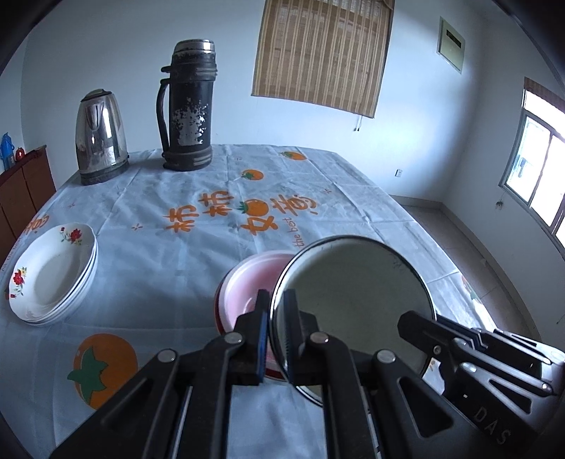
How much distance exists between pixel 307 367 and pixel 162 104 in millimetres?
581

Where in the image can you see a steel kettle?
(100, 138)

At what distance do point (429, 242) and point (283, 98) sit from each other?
1665mm

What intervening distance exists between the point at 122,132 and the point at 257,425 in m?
0.673

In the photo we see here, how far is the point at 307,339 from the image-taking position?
3.08 inches

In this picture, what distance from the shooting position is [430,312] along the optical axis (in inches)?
4.25

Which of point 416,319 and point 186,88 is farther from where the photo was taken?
point 186,88

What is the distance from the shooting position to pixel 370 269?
0.440ft

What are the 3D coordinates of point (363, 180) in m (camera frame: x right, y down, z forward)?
(0.258, -0.182, 0.588)

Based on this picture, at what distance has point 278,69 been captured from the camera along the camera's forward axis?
1340 mm

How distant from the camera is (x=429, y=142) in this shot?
6.409ft

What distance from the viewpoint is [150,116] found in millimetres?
1320

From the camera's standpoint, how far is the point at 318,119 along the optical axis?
1.680 metres

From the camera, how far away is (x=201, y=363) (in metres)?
0.062

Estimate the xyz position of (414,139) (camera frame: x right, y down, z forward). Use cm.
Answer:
(159.0, -118.2, 191.7)

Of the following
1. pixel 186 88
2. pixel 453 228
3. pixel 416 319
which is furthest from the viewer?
pixel 453 228

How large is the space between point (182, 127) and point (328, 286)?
1.554 feet

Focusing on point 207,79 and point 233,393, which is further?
point 207,79

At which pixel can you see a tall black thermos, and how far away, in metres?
(188, 105), 0.382 metres
